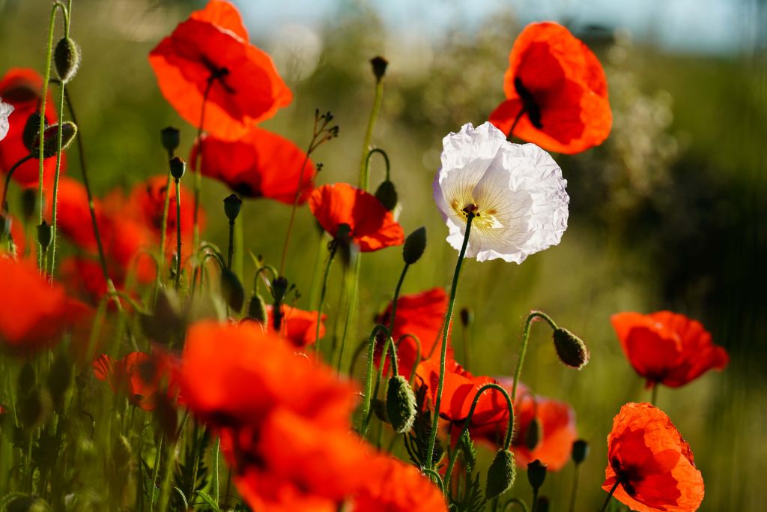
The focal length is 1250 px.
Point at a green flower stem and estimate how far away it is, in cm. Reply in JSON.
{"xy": [445, 341], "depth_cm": 43.1}
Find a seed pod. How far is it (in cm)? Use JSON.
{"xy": [401, 405], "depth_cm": 43.5}
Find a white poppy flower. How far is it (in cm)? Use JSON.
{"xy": [500, 195], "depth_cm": 48.2}
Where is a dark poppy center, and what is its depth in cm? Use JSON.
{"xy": [529, 103], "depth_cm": 59.0}
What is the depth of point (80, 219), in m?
0.698
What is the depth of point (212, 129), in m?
0.601
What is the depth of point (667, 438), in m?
0.472
